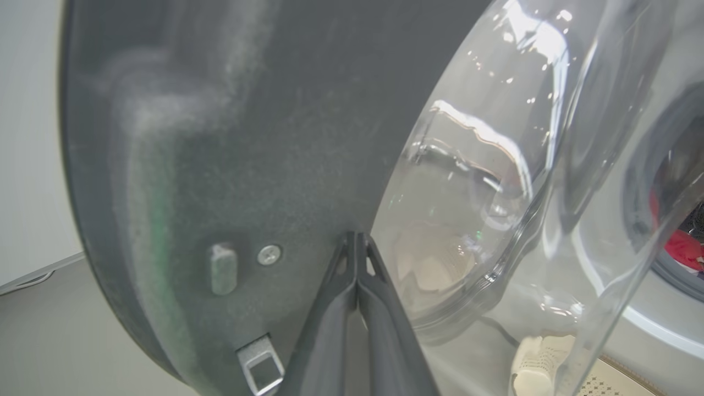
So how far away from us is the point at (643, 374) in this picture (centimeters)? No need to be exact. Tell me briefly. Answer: The depth is 32cm.
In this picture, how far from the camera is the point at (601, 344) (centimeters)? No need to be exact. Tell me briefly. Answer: I'd estimate 33cm.
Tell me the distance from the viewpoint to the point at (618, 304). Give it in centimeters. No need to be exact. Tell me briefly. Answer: Looks like 31cm.
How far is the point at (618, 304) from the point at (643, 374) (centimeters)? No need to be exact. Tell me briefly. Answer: It's about 11cm.
